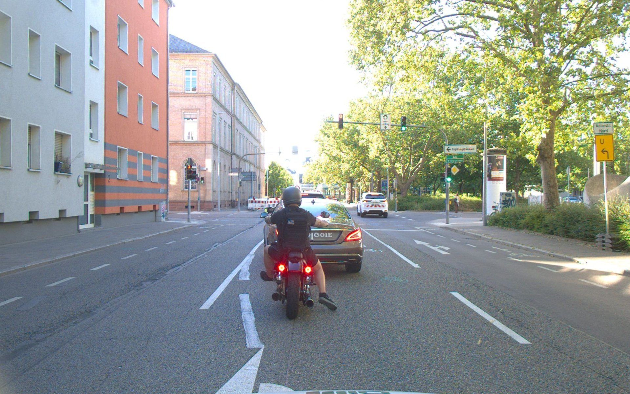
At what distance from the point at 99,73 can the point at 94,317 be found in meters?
16.7

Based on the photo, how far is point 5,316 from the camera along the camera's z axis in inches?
275

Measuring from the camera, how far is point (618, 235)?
1475 centimetres

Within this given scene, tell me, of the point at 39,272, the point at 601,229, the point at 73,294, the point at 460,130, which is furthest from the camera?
the point at 460,130

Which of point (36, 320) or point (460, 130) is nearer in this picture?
point (36, 320)

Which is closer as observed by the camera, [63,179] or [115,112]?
[63,179]

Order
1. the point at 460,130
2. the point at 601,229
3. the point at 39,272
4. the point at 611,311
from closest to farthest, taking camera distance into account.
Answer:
the point at 611,311 < the point at 39,272 < the point at 601,229 < the point at 460,130

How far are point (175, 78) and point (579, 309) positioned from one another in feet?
149

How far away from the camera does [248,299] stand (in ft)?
25.8

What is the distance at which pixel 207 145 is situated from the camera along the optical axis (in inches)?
1893

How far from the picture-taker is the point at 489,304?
7689mm

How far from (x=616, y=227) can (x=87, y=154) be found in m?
18.2

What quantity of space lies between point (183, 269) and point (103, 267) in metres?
1.88

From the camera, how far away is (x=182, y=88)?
1895 inches

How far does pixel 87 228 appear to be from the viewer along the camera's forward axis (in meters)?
21.0

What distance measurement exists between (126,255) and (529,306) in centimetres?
1024

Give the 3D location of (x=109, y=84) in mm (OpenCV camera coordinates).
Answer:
(-8831, -4348, 22232)

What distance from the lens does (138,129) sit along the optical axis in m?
25.8

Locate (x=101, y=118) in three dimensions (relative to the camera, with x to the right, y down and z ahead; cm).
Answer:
(-886, -292, 2147)

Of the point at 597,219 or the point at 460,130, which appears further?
the point at 460,130

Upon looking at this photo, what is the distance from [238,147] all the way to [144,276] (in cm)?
5394

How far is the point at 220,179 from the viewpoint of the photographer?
53598 millimetres

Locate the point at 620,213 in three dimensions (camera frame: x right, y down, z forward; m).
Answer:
(8.71, 0.55, 15.36)
